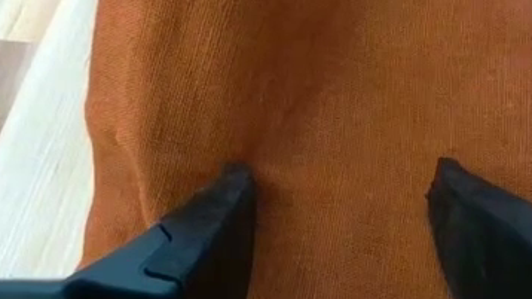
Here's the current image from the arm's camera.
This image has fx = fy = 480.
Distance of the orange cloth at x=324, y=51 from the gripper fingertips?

about 3.5cm

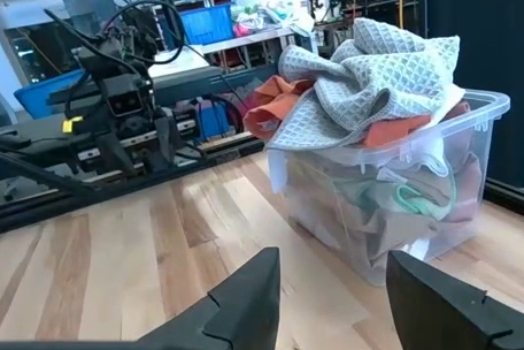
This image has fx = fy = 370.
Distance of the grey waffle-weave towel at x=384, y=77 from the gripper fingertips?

about 22.2cm

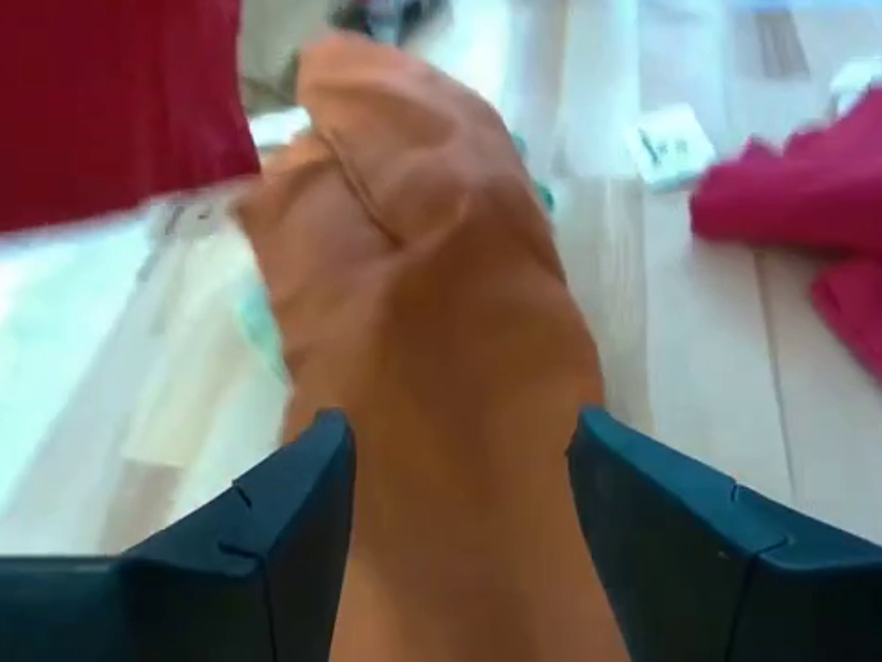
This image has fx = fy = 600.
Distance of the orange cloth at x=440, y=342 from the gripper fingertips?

about 9.0cm

